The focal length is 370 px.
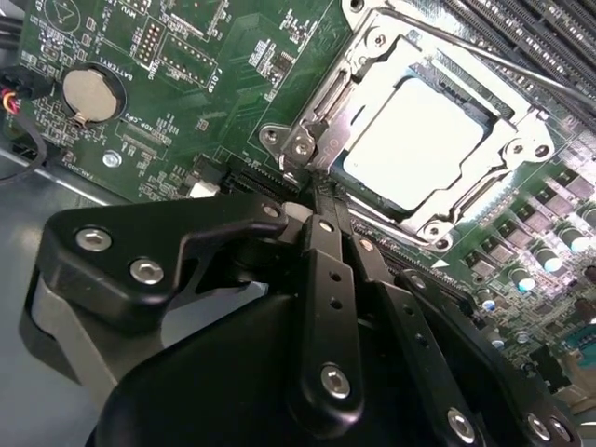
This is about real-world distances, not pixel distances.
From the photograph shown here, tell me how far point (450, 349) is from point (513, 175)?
0.299 ft

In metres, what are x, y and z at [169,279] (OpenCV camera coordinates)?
(-0.025, 0.011, 0.071)

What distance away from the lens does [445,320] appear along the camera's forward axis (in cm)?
10.3

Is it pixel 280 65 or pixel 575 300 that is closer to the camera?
pixel 280 65

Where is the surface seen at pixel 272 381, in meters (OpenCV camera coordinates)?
(-0.004, 0.029, 0.066)

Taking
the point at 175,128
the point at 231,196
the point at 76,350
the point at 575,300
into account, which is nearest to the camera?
the point at 76,350

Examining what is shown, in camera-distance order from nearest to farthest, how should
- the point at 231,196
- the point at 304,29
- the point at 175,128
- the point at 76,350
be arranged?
the point at 76,350 → the point at 231,196 → the point at 304,29 → the point at 175,128

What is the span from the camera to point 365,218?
0.542 ft

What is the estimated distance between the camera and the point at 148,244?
77 mm

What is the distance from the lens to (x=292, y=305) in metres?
0.086

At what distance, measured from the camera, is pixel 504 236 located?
16.4 cm

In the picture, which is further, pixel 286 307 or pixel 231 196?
pixel 231 196

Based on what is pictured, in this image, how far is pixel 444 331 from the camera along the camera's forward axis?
0.334ft

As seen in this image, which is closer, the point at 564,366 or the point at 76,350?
the point at 76,350

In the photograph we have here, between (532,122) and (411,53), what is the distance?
57 mm

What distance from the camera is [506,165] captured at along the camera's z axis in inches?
5.75

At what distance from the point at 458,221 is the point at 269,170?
8.5 centimetres

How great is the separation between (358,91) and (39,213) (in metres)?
0.132

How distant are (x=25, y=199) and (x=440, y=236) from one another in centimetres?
17.4

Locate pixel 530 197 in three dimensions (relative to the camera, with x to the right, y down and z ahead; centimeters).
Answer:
(10.1, -1.0, 15.9)

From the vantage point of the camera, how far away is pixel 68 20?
130 mm

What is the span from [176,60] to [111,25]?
25mm

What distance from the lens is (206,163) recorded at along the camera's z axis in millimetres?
142
